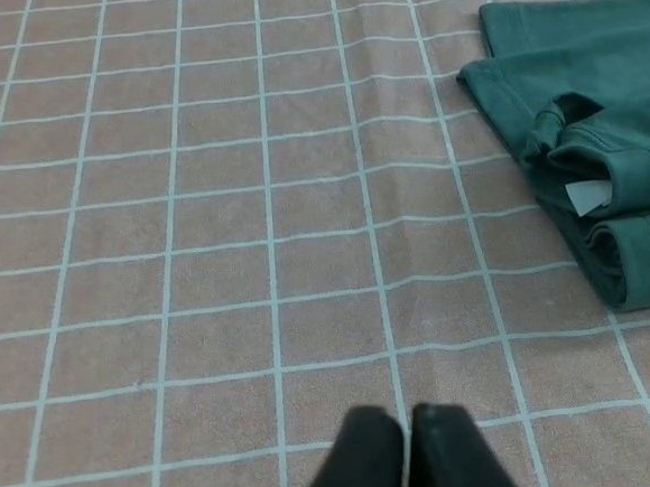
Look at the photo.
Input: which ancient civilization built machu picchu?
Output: machu picchu was built by the inca.
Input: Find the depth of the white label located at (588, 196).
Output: 415 mm from the camera.
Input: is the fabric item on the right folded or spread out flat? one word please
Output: folded
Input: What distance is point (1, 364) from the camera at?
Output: Around 431 mm.
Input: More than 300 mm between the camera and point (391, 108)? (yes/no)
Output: Yes.
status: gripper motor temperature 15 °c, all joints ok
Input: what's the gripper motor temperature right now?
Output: 15 °c
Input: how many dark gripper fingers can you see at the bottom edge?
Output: there are two gripper fingers.
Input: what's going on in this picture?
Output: a green piece of fabric lies on a brownish sheet with a pale grid pattern, with two dark gripper fingers at the bottom.
